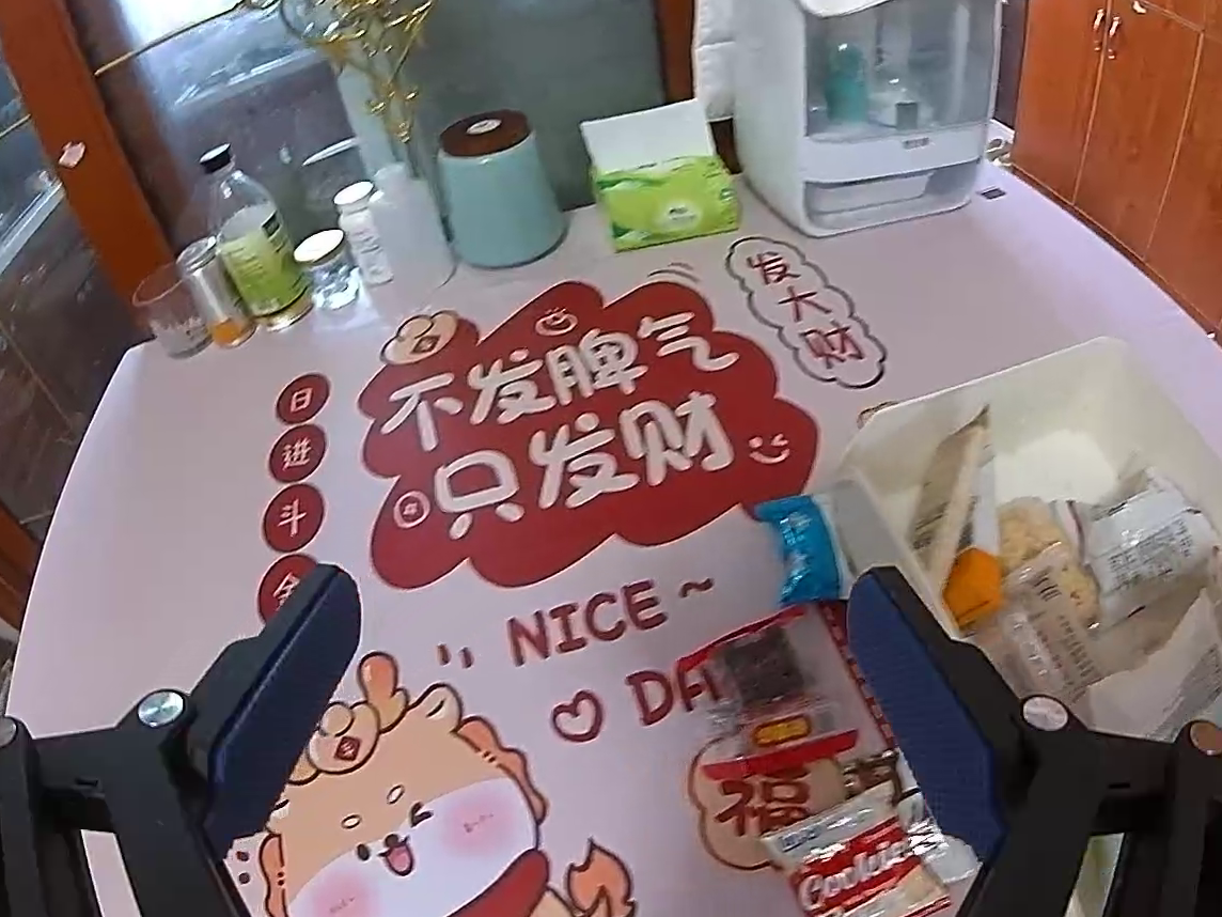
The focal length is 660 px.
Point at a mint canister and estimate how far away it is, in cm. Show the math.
Location: (500, 190)
Endpoints: (445, 209), (546, 172)
Size in pixels = sqrt((546 - 445)**2 + (209 - 172)**2) = 108 px
Actual size ~ 10.4 cm
Depth = focal length * actual size / size in pixels = 660 * 10.4 / 108 = 63.6 cm
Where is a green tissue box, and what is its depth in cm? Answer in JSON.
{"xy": [666, 201], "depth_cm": 60.7}
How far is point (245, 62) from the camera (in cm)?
53.5
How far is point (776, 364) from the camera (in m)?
0.502
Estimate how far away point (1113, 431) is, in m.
0.366
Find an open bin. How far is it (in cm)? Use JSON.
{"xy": [1069, 367], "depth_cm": 35.9}
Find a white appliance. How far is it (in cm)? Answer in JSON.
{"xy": [866, 99], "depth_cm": 52.3}
